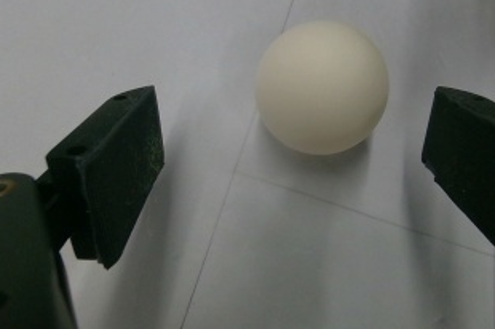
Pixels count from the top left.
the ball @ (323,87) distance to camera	8.9 cm
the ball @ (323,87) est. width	3.7 cm
